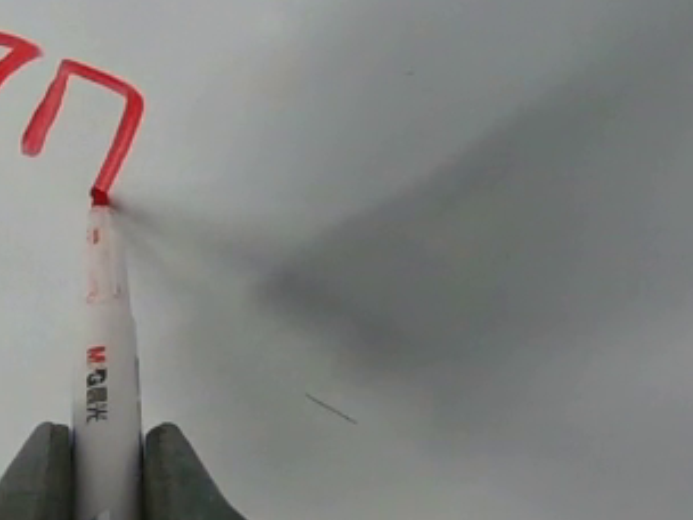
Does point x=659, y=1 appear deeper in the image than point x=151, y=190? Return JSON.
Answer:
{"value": false}
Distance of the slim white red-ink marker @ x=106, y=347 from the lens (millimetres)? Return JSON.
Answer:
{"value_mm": 144}
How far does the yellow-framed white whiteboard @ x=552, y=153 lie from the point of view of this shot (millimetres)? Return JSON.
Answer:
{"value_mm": 155}
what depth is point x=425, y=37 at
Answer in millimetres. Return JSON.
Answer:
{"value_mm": 150}
